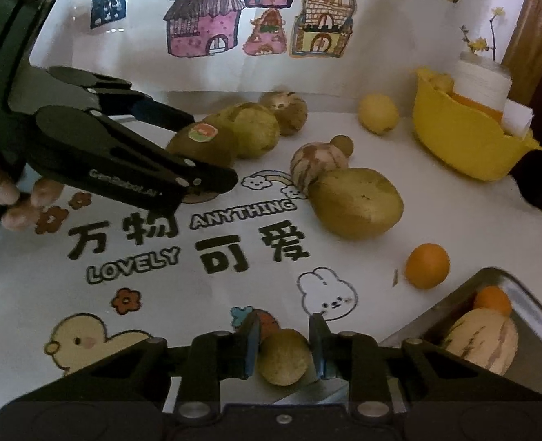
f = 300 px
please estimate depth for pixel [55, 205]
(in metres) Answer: 0.21 metres
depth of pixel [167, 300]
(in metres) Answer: 0.17 metres
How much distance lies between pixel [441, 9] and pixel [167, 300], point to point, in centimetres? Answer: 52 centimetres
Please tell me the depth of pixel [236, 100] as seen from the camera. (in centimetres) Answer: 35 centimetres
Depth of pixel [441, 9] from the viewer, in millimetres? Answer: 328 millimetres
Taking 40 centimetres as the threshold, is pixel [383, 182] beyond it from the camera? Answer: no
